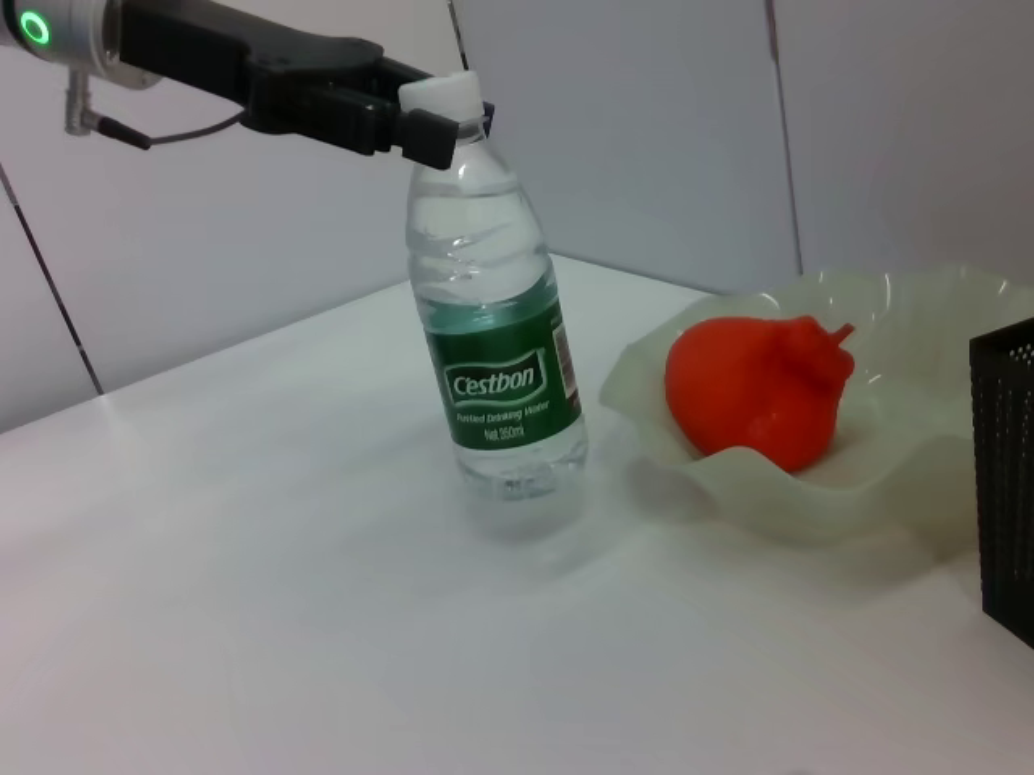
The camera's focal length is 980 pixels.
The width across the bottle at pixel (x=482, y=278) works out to 2.5 in.
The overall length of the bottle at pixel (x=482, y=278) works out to 8.0 in.
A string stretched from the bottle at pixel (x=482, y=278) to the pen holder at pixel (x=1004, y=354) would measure 8.2 in.
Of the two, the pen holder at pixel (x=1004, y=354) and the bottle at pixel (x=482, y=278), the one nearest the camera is the pen holder.
